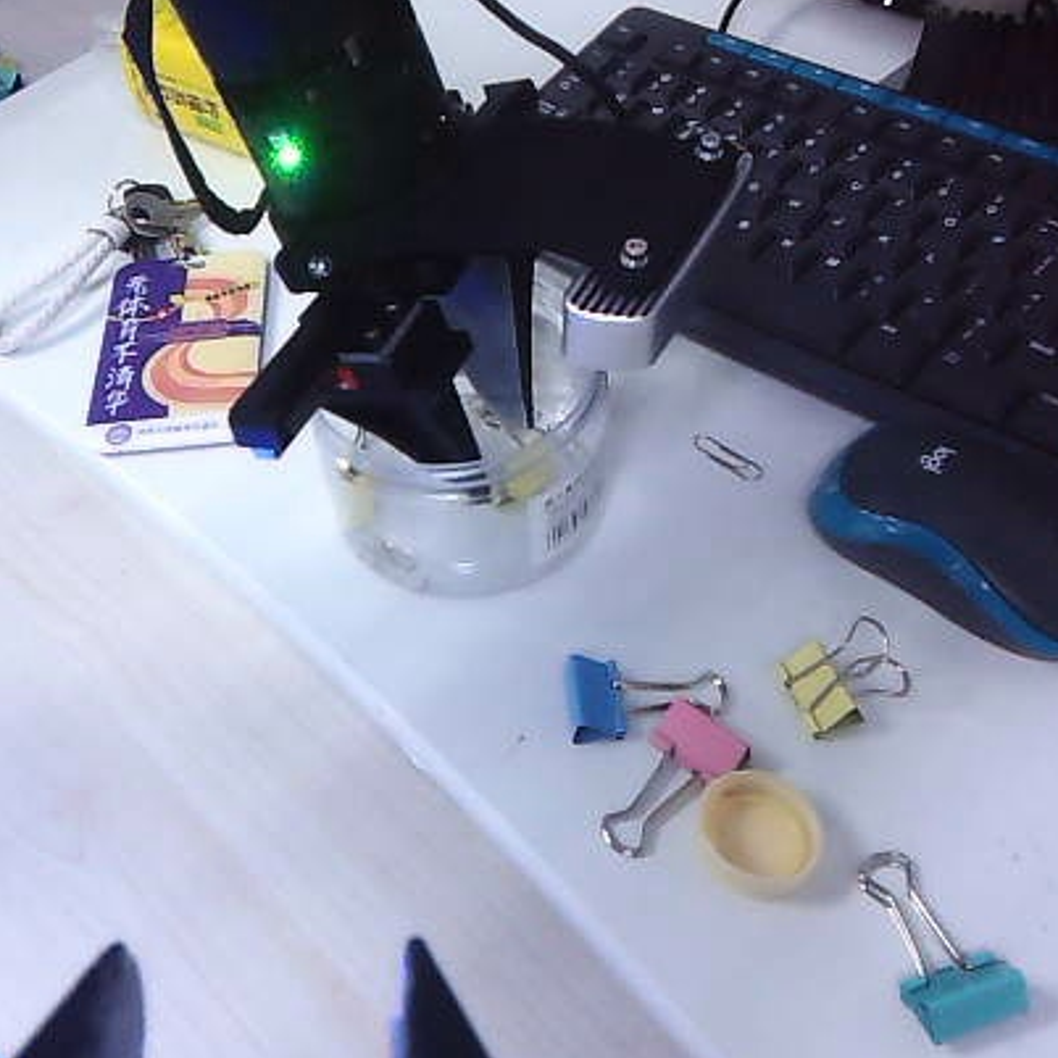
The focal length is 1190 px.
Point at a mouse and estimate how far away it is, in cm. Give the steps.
Location: (1019, 554)
Edge pixels: (937, 611), (1030, 456)
Apparent span = √((1030 - 937)² + (611 - 456)²) = 181 px
True span ≈ 5.6 cm
Distance = focal length · true span / apparent span = 1190 · 5.6 / 181 = 36.8 cm
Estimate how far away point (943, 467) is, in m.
0.367
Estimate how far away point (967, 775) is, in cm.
34.3
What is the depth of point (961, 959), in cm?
31.0
